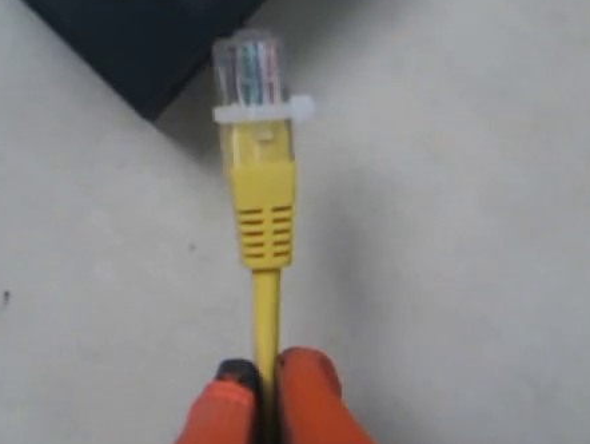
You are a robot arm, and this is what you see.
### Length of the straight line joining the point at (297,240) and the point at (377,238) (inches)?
Roughly 0.7 in in a straight line.

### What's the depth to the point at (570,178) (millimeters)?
About 160 mm from the camera.

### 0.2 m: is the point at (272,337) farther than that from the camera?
No

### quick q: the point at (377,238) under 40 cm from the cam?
Yes

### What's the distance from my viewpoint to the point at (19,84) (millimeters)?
Roughly 140 mm.

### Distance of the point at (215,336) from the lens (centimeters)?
Close to 15.1 cm.

